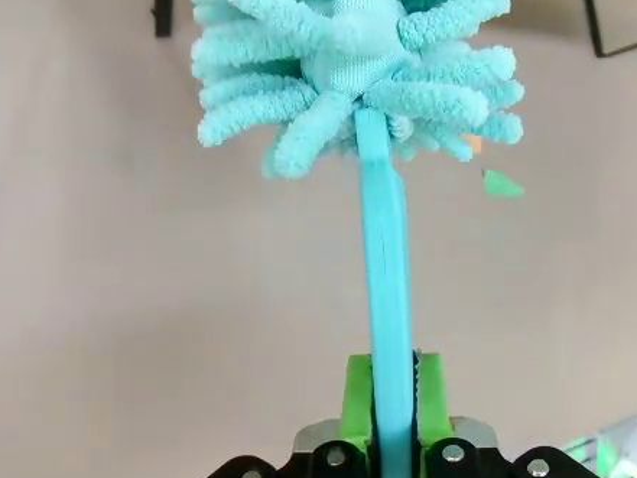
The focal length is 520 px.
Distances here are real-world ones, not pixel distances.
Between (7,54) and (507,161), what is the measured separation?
39.6 cm

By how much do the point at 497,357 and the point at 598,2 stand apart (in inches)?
14.70

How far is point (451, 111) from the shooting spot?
106 mm

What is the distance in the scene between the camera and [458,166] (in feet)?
1.315

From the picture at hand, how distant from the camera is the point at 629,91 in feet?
1.503

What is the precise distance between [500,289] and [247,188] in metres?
0.221

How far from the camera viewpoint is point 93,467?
0.326 meters

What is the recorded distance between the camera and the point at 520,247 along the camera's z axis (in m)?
0.420

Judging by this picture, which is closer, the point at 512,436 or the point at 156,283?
the point at 156,283

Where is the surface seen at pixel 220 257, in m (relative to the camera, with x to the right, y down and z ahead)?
(-0.067, 0.013, 0.352)

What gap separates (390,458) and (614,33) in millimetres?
518

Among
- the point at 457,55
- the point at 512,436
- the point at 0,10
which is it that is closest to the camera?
the point at 457,55

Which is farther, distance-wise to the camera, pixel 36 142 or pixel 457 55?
pixel 36 142

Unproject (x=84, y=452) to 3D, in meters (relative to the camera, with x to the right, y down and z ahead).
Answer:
(-0.168, 0.150, 0.325)

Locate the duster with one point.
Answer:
(358, 23)

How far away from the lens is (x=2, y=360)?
1.014 feet

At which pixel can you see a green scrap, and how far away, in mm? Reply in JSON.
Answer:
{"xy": [503, 182], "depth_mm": 409}

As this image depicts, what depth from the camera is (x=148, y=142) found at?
1.103 ft

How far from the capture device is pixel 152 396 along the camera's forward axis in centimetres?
33.9
